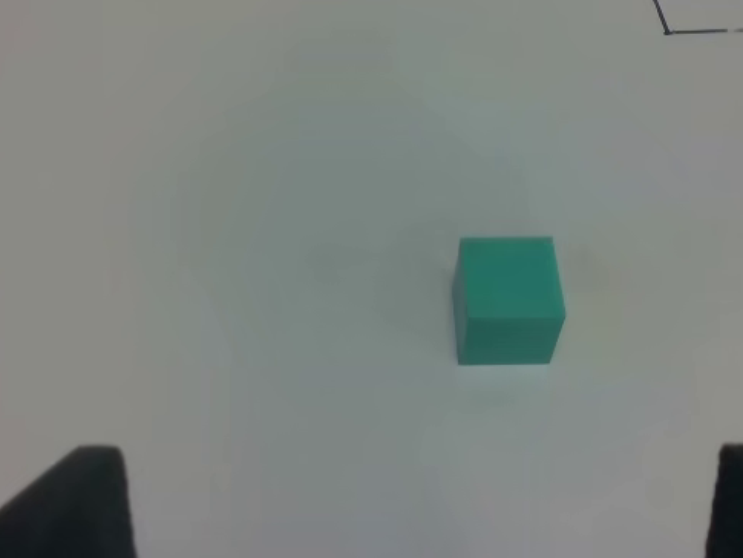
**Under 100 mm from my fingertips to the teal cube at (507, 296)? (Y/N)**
N.

